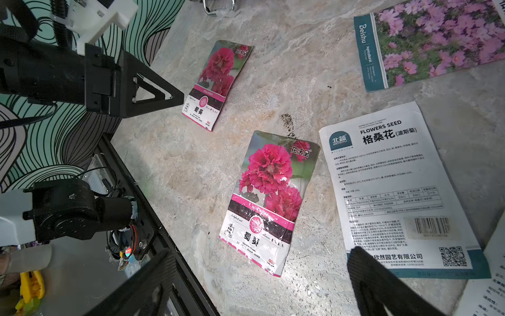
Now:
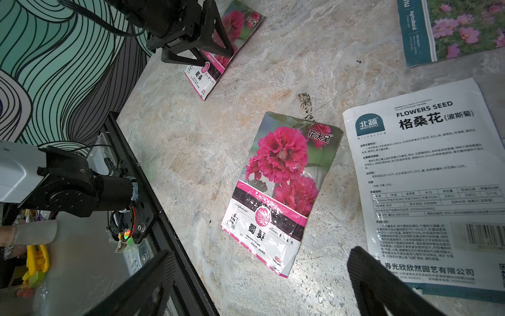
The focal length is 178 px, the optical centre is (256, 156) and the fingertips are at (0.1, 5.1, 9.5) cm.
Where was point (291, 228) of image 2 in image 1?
[281, 233]
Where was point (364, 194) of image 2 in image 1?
[339, 200]
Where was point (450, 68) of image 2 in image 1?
[398, 93]
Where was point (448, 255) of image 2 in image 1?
[403, 244]
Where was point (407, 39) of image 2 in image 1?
[365, 69]
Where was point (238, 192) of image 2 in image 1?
[233, 204]
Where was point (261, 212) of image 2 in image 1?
[255, 221]
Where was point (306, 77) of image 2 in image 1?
[287, 100]
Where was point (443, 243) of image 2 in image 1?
[399, 235]
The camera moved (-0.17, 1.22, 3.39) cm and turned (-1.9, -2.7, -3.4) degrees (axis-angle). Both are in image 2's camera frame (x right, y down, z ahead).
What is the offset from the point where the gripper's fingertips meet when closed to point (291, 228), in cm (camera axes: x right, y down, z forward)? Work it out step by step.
Match in image 1: (281, 233)
Lens distortion: small
Without the rotation = (281, 233) rotated by (1.9, 2.7, 3.4) degrees = (285, 228)
Parallax in x = 285 - 291 = -6 px, too small to triangulate
Estimated depth ≈ 21.3 cm
Right of the camera ≈ 4.2 cm
Down from the camera ≈ 8.1 cm
Offset = (right, down, depth) - fingertips = (4.2, 8.1, 21.3) - (0.1, 5.1, 9.5) = (4.1, 3.0, 11.8) cm
Would closing now pinch that exact spot? no
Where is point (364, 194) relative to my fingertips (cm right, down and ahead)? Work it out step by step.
Match in image 1: (339, 200)
Lens distortion: small
Without the rotation = (339, 200) rotated by (1.9, 2.7, 3.4) degrees = (346, 200)
Parallax in x = 346 - 364 = -18 px
Pixels from centre = 346 - 256 = 90 px
Depth = (focal length × move right - pixels from centre × move ahead) / parallax = (178 × (-0.17) - 90 × 3.39) / (-18) = (-30.26 - 305.1) / (-18) = -335.36 / (-18) = 18.6 cm
Right of the camera ≈ 11.3 cm
Down from the camera ≈ 3.8 cm
Offset = (right, down, depth) - fingertips = (11.3, 3.8, 18.6) - (0.1, 5.1, 9.5) = (11.2, -1.3, 9.1) cm
Would closing now pinch that exact spot? no
